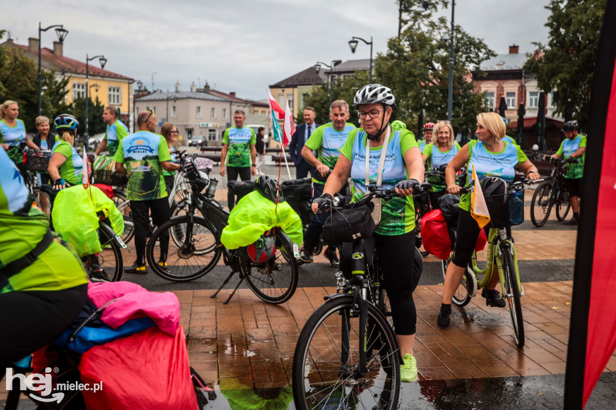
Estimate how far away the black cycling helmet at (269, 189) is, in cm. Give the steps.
Edge pixels: (255, 182), (284, 199)
True size ≈ 32.7 cm
Size in the image = √((284 − 255)² + (199 − 182)²) = 34 px
Focal length ≈ 580 px
Depth = focal length × true size ÷ size in the image = 580 × 32.7 ÷ 34 = 557.8 cm
